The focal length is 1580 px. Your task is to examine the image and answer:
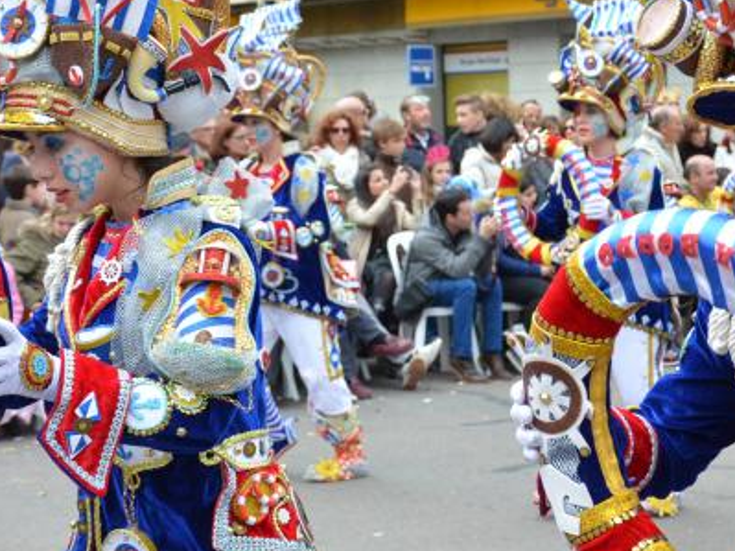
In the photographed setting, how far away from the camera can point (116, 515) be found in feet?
11.5

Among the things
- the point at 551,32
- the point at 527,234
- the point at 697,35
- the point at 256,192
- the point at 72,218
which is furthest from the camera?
the point at 551,32

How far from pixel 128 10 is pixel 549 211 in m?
5.16

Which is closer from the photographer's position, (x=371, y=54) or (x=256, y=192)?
(x=256, y=192)

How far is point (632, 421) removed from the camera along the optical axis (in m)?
2.70

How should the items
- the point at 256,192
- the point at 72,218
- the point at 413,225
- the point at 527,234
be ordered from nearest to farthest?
the point at 256,192, the point at 527,234, the point at 72,218, the point at 413,225

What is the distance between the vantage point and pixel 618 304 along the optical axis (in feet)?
7.49

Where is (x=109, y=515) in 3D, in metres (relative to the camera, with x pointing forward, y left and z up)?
(3.50, 0.56, -0.52)

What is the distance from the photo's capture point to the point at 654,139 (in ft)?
27.6

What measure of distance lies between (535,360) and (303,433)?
761 centimetres

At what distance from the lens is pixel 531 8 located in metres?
22.6

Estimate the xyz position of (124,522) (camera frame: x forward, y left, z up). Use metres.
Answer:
(3.48, 0.53, -0.54)

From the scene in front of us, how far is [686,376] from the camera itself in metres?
2.84

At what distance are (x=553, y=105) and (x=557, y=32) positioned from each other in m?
1.42

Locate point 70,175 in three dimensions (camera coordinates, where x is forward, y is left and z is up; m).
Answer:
(3.56, 0.66, 0.22)

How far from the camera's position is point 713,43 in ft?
8.39

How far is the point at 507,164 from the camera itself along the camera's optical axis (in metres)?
8.62

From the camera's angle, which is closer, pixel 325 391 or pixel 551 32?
pixel 325 391

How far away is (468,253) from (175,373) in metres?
8.21

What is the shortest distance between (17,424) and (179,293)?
6.66m

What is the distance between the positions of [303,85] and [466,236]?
290 cm

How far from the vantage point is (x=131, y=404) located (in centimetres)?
326
